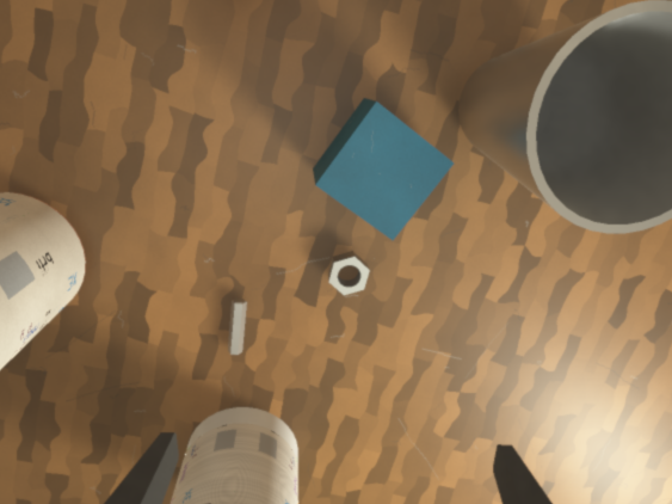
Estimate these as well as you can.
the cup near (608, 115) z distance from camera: 9 in
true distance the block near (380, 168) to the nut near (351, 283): 3 in
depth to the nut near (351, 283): 11 in
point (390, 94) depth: 10 in
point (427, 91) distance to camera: 10 in
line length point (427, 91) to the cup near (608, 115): 3 in
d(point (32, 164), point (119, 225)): 2 in
